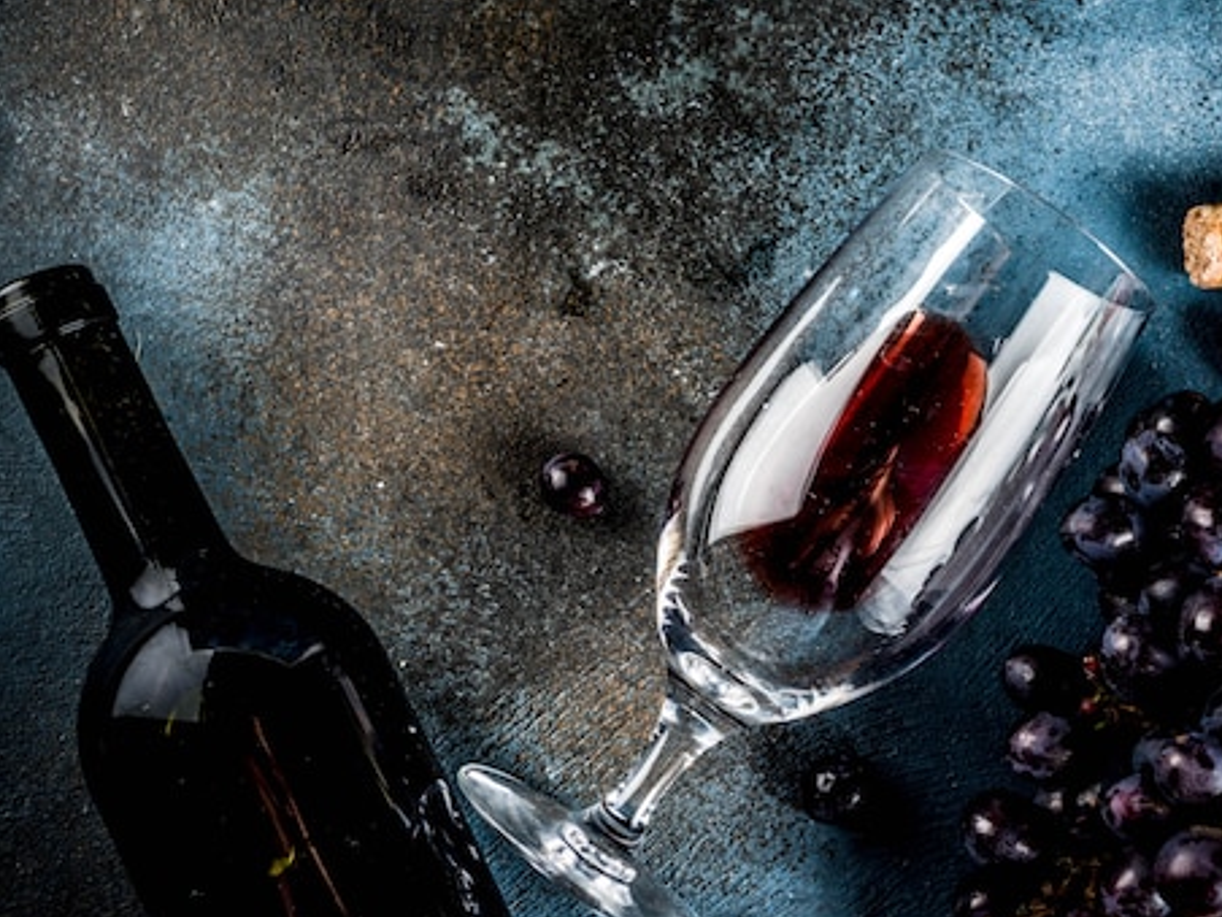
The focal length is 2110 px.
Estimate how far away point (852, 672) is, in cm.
50.6
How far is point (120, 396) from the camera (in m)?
0.470
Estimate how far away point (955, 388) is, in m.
0.489
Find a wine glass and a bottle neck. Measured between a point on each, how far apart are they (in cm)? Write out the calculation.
Wine glass: pixel (847, 496), depth ≈ 49.0 cm
Bottle neck: pixel (104, 431), depth ≈ 46.8 cm
Difference in the image plane ≈ 16.6 cm
Depth difference = 49.0 - 46.8 = 2.2 cm
Total distance = √(difference in the image plane² + depth difference²) = √(16.6² + 2.2²) = 16.7 cm
